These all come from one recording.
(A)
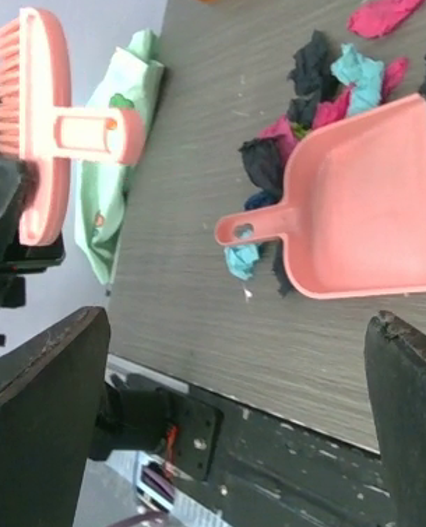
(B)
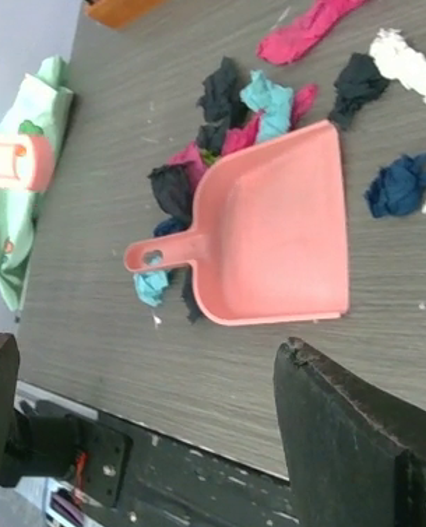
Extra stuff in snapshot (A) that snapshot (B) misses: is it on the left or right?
left
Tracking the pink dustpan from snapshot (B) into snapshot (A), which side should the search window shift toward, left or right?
right
